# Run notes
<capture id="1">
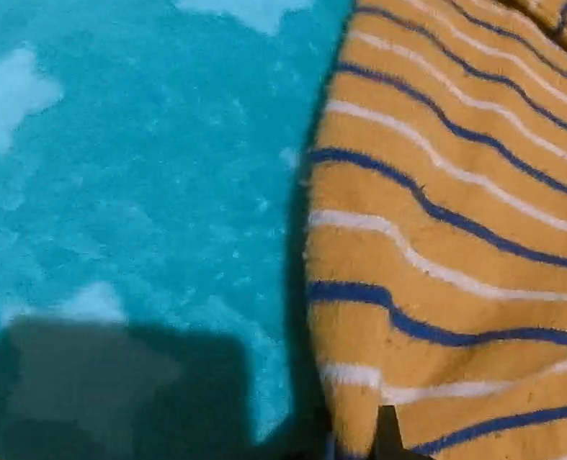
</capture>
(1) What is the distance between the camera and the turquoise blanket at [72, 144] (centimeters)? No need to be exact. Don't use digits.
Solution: Fourteen centimetres
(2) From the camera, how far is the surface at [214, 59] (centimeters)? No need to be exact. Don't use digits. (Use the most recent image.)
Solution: Sixteen centimetres
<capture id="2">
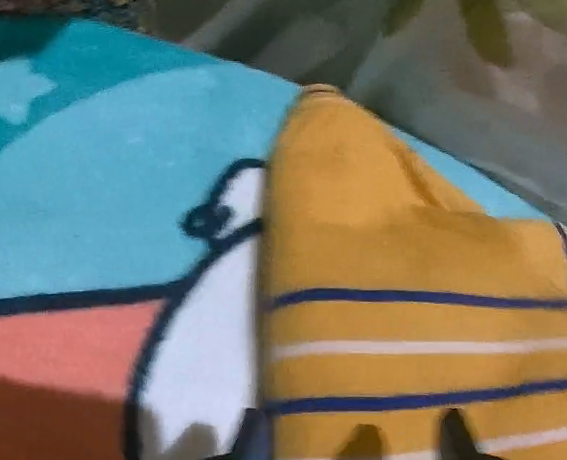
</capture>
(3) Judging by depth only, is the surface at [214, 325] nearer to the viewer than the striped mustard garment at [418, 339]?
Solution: No
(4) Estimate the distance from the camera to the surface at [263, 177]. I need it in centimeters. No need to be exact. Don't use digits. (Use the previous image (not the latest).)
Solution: Fifteen centimetres
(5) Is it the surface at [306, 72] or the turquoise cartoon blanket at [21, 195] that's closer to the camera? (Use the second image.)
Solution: The turquoise cartoon blanket at [21, 195]
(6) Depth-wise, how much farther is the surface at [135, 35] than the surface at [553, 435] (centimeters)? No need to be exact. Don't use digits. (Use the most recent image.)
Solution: Eleven centimetres
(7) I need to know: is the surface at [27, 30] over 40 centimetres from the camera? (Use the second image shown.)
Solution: No
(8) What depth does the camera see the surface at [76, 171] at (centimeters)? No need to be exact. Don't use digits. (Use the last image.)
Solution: Twenty centimetres
